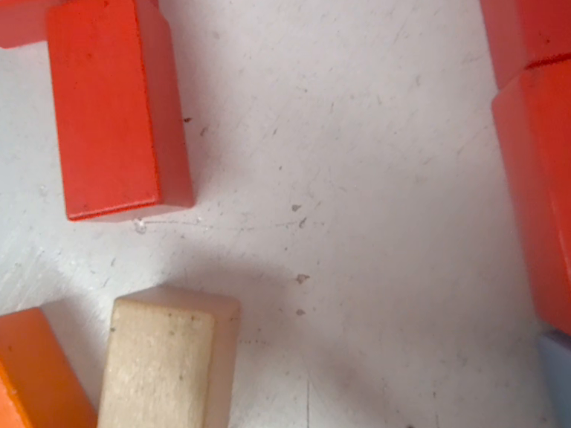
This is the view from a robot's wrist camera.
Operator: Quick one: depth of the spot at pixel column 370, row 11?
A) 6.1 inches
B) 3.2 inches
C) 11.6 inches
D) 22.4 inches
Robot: A
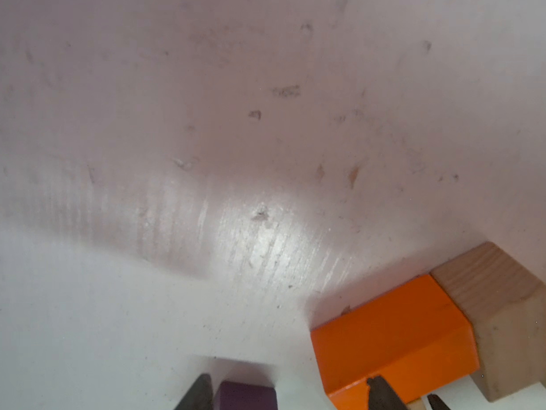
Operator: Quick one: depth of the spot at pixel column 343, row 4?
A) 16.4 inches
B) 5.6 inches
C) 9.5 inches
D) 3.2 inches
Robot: D
